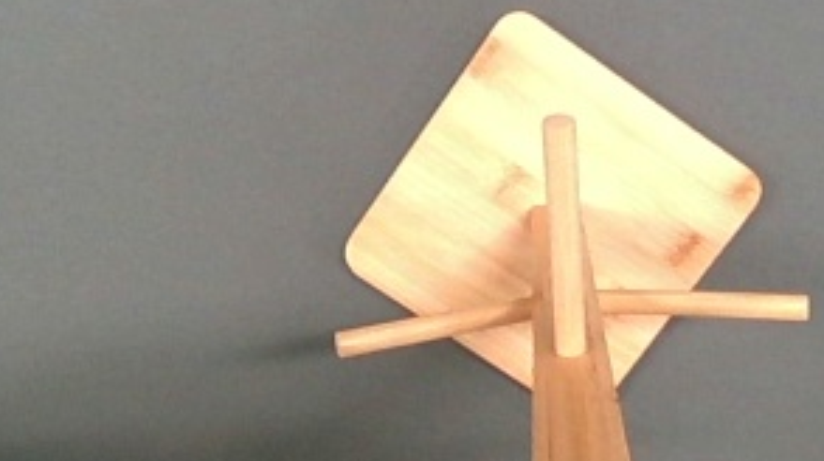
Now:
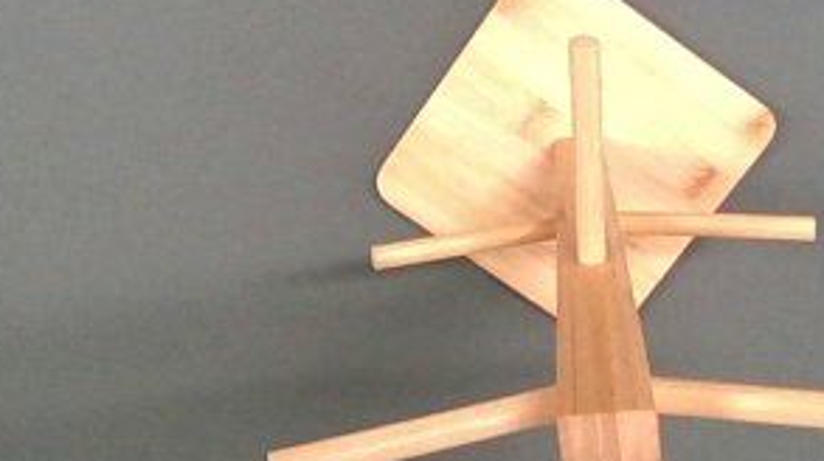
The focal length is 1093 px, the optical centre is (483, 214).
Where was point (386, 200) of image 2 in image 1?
[355, 272]
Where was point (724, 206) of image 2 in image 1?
[709, 275]
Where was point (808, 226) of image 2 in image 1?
[800, 305]
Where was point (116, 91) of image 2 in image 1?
[70, 160]
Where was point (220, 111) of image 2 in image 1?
[180, 179]
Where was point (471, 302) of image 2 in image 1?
[443, 376]
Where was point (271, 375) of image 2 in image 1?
[236, 456]
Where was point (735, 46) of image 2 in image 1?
[717, 107]
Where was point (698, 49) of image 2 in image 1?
[679, 111]
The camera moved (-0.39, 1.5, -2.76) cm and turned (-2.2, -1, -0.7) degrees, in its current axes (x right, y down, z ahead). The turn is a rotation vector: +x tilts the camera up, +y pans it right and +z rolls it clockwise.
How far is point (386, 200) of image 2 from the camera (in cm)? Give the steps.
Same point in image 1: (355, 272)
Lens distortion: small
Without the rotation = (355, 272) rotated by (2.2, 1, 0.7) degrees = (374, 228)
Parallax in y = 228 - 200 = 28 px
Pixels from centre = 228 - 214 = 14 px
Depth = (focal length × move down - pixels from centre × move ahead) / parallax = (1093 × 1.5 - 14 × (-2.76)) / 28 = (1639.5 - (-38.64)) / 28 = 1678.14 / 28 = 59.9 cm
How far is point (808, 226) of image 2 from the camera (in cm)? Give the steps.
Same point in image 1: (800, 305)
Lens distortion: small
Without the rotation = (800, 305) rotated by (2.2, 1, 0.7) degrees = (819, 267)
Parallax in y = 267 - 226 = 41 px
Pixels from centre = 267 - 214 = 53 px
Depth = (focal length × move down - pixels from centre × move ahead) / parallax = (1093 × 1.5 - 53 × (-2.76)) / 41 = (1639.5 - (-146.28)) / 41 = 1785.78 / 41 = 43.6 cm
